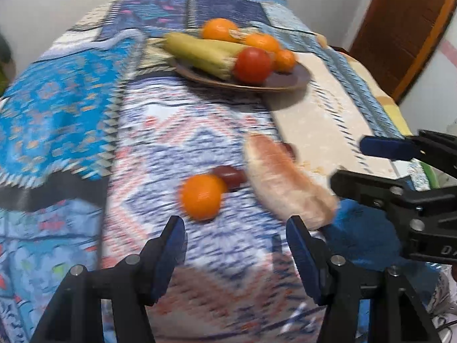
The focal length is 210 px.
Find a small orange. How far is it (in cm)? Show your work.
Position in the image: (201, 192)
Edge pixels: (193, 219), (207, 174)
Size in pixels = √((207 − 193)² + (219 − 174)²) = 47 px
True size ≈ 3.4 cm
Depth = focal length × true size ÷ size in pixels = 210 × 3.4 ÷ 47 = 15.2 cm
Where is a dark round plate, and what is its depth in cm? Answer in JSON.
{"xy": [279, 79], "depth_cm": 26.5}
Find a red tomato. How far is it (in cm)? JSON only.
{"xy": [253, 67], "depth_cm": 20.8}
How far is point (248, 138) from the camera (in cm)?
17.9
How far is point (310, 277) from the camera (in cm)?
6.9
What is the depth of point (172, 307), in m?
0.100
